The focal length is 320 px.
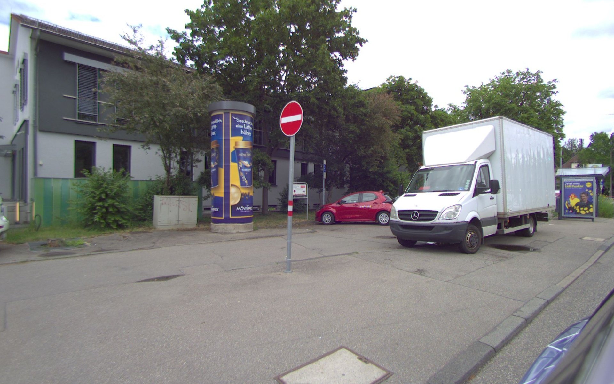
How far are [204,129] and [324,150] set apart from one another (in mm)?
10993

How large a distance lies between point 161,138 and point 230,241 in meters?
5.63

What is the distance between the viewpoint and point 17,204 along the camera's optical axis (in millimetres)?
12548

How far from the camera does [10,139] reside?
1916 centimetres

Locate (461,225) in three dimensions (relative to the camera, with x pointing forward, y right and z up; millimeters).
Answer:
(7103, 3545, -808)

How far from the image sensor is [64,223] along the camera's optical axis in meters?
11.5

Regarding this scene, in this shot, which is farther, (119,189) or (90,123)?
(90,123)

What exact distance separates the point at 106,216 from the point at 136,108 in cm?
358

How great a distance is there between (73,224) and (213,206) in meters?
4.82

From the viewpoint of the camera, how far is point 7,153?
19.0 m

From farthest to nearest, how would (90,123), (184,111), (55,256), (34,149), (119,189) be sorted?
(90,123) → (34,149) → (119,189) → (184,111) → (55,256)

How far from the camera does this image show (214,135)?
10529mm

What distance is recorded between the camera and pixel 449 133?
933cm

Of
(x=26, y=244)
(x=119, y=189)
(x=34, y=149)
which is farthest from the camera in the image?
(x=34, y=149)

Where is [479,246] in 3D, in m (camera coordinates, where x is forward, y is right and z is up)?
(7.49, 4.17, -1.31)

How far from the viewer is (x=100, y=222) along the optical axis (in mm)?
10521

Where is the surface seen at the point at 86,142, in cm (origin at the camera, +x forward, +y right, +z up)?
(1449, -987, 202)

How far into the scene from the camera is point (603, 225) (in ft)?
44.6

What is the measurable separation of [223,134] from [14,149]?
536 inches

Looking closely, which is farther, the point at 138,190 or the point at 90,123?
the point at 90,123

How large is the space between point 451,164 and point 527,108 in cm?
3956

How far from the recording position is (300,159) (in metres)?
24.0
